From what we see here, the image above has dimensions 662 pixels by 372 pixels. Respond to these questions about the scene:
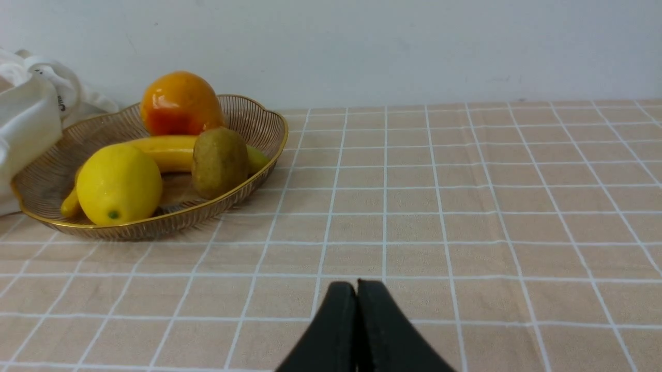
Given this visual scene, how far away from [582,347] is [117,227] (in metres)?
0.341

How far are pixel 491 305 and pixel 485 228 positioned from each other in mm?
87

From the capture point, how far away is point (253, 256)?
0.382 m

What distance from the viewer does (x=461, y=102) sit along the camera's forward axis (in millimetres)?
617

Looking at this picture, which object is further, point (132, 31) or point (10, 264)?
point (132, 31)

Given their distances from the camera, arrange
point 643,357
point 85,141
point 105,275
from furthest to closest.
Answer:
point 85,141 → point 105,275 → point 643,357

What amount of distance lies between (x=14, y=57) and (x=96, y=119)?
3.80 inches

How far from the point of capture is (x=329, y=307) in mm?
99

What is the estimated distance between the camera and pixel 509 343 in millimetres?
300

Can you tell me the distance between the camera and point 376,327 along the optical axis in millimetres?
90

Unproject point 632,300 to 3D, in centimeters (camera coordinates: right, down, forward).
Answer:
(20.1, 7.3, 32.4)

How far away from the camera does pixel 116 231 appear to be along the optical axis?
1.224ft

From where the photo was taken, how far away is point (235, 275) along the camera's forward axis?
14.39 inches

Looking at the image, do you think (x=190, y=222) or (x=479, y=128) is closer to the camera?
(x=190, y=222)

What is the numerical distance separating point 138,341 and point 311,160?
0.258 meters

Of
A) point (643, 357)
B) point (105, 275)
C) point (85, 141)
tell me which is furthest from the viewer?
point (85, 141)

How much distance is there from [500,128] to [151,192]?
0.381 m

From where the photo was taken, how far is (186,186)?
1.566ft

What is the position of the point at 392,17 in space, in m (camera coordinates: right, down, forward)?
(0.061, -0.211, 0.558)

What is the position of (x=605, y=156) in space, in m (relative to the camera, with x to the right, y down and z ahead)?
(0.270, -0.039, 0.483)

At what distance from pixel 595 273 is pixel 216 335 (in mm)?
275

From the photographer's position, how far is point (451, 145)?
1.702 feet
